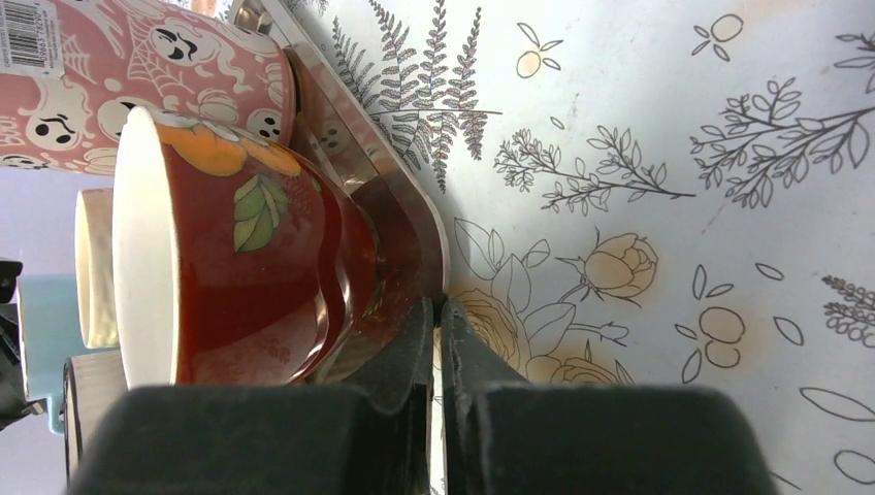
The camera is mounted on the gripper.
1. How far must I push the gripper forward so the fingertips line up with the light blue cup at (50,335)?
5.9 cm
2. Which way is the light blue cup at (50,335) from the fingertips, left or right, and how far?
25.2 cm to the left
